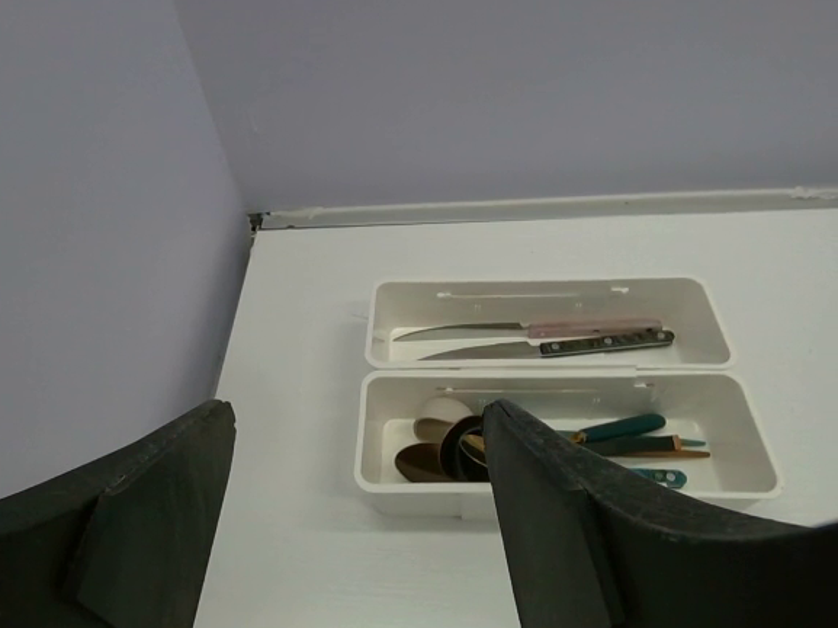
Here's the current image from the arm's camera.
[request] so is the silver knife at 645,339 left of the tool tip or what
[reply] No.
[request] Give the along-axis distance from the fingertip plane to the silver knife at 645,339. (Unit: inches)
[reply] 9.0 in.
